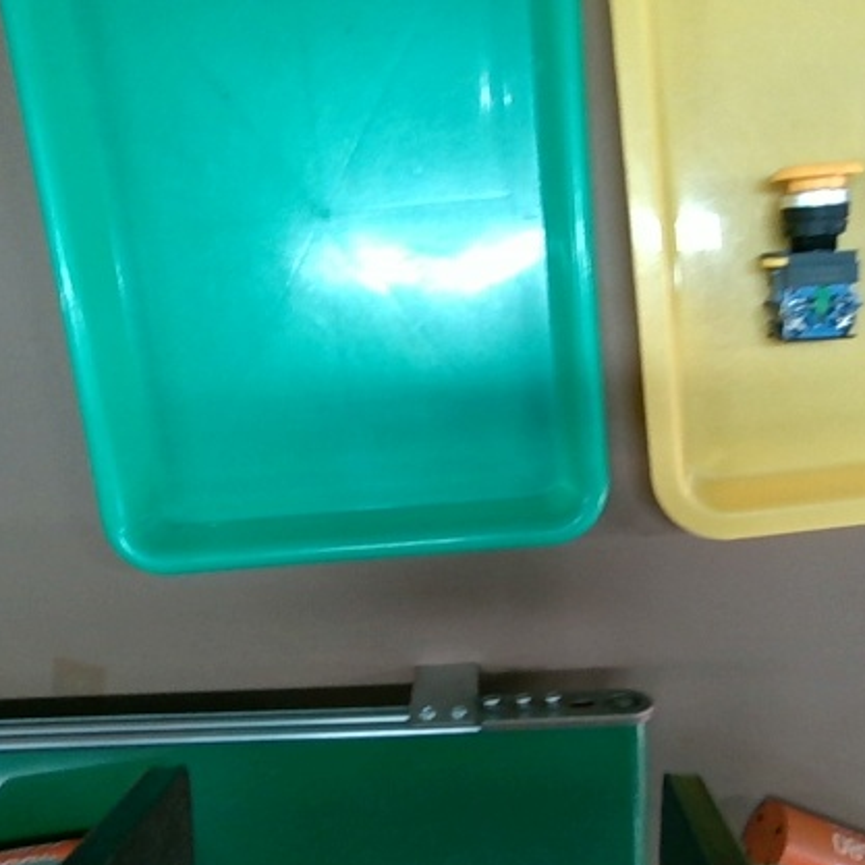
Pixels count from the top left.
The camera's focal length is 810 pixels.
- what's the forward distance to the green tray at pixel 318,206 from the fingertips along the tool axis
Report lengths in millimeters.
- 246 mm.
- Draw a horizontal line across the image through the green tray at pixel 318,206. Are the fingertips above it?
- No.
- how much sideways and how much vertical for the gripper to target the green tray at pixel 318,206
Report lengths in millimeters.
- Move 68 mm left and 175 mm up to align with the green tray at pixel 318,206.
